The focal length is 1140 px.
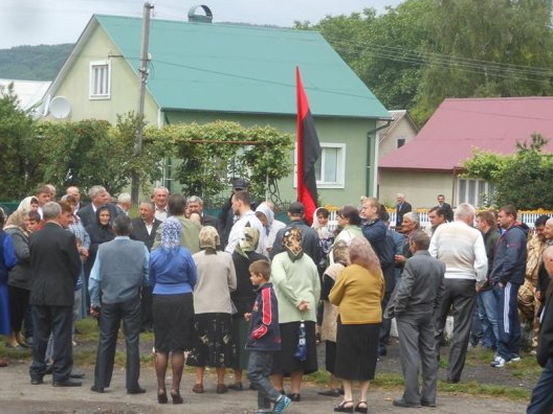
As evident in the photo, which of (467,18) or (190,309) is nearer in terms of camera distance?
(190,309)

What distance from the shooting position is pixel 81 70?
46.7m

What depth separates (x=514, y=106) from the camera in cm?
5408

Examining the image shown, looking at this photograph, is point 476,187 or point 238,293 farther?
point 476,187

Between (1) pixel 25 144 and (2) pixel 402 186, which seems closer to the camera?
(1) pixel 25 144

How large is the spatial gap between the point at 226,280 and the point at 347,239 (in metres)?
1.82

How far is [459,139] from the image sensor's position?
53.0m

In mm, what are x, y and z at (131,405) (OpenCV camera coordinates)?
(-1429, 1956, 11260)

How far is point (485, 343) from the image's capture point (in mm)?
15058

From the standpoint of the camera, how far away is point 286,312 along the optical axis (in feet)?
38.3

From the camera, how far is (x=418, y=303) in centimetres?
1172

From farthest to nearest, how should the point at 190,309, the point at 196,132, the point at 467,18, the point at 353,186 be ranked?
the point at 467,18, the point at 353,186, the point at 196,132, the point at 190,309

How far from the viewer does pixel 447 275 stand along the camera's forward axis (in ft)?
43.0

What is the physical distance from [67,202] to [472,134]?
133 feet

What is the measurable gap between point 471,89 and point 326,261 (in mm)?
60750

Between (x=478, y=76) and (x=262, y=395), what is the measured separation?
2579 inches

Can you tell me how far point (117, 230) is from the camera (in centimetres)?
1172

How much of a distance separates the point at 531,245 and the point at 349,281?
4387mm

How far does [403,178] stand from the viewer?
54296mm

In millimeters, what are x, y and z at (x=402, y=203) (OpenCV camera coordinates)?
(2944, -86, 26700)

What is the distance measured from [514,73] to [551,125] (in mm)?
24292

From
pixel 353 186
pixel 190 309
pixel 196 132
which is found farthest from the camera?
pixel 353 186

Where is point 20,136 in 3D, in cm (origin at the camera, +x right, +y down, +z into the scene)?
(-545, -150, 2423)
